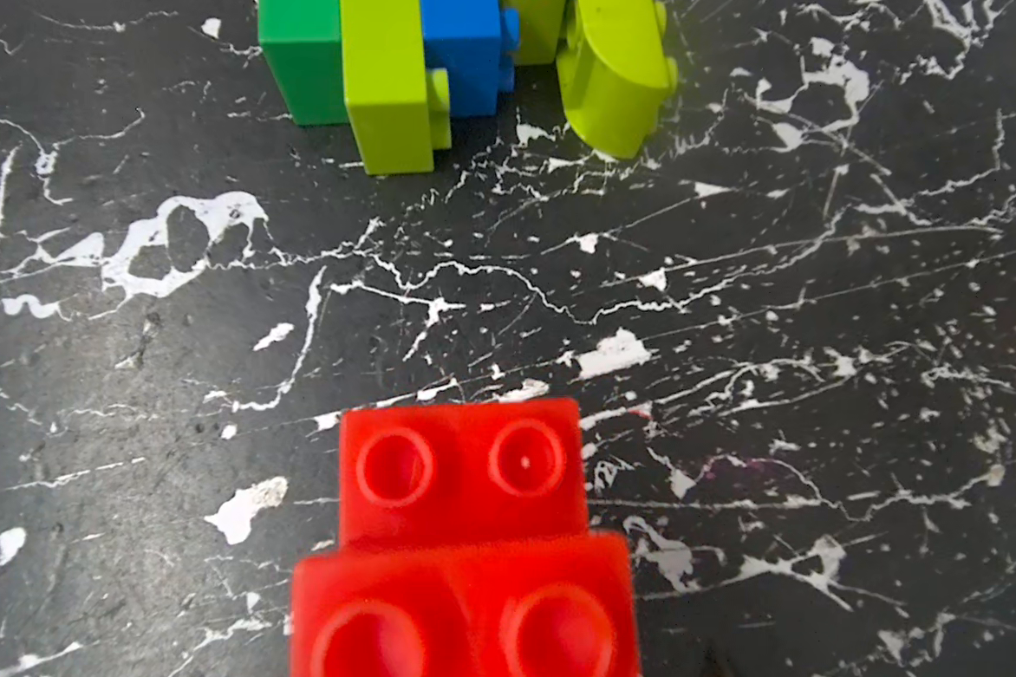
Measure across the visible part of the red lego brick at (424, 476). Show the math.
Real size ≈ 3.0 cm
Edge pixels: (340, 482), (581, 465)
Size in the image = √((581 - 340)² + (482 - 465)²) = 242 px
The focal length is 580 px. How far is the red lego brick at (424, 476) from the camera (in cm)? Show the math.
Depth = focal length · real size / size in the image = 580 · 3.0 / 242 = 7.2 cm
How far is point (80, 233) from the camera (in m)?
0.155
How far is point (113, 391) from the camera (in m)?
0.148
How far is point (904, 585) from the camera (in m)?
0.155
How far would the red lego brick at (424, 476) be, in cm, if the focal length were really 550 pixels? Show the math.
Depth = focal length · real size / size in the image = 550 · 3.0 / 242 = 6.8 cm
